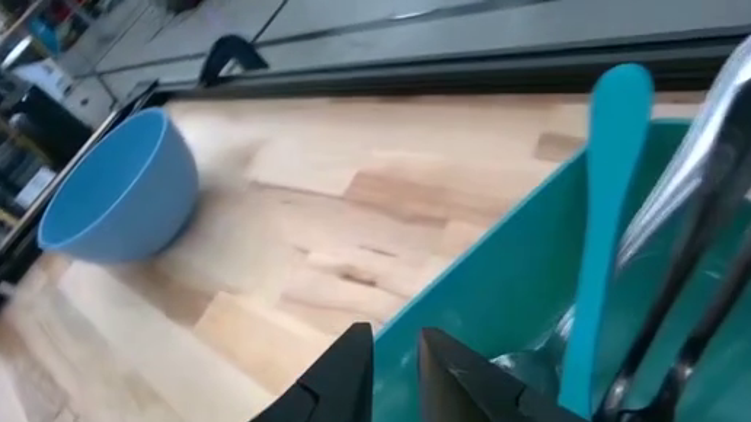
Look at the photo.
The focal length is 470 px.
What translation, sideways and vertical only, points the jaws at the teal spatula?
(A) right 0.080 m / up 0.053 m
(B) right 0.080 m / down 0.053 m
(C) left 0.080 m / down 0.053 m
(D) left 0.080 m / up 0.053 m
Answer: (A)
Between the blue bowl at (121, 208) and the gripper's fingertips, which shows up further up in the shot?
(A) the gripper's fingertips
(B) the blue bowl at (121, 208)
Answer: (B)
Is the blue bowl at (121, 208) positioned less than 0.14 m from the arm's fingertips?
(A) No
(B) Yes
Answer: (A)
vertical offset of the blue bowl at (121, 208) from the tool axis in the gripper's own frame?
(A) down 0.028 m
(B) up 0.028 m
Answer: (A)
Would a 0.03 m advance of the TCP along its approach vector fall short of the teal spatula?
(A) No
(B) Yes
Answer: (B)
